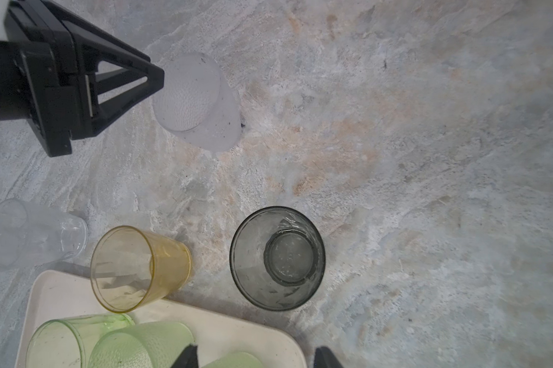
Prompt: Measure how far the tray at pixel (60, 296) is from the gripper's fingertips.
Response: 37.4 cm

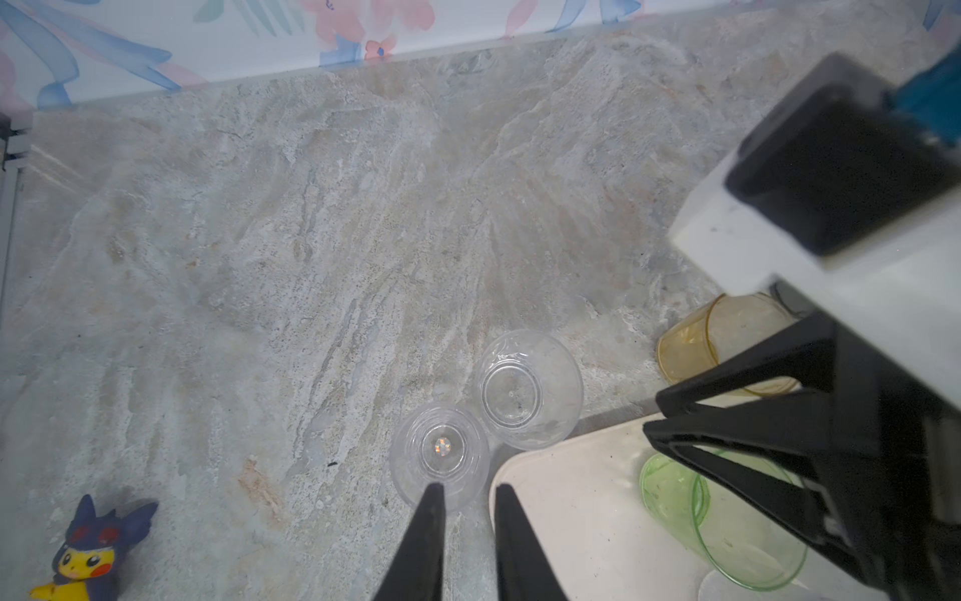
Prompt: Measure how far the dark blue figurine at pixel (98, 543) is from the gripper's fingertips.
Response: 30.7 cm

